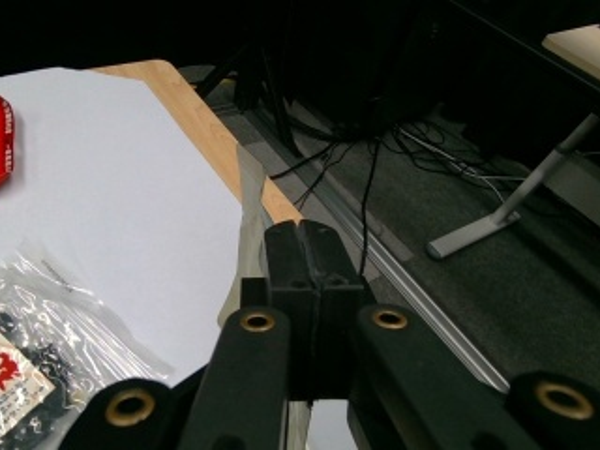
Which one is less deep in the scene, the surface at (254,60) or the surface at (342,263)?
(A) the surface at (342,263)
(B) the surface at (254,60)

A

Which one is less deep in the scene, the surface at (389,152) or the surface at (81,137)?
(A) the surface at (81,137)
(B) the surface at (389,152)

A

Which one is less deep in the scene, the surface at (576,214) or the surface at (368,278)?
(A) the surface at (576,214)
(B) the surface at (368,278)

B

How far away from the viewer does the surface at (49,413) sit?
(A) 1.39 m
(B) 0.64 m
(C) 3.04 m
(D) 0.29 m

D

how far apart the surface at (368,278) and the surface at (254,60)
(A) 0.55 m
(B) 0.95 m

B

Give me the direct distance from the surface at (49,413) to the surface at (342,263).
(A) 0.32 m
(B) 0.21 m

A

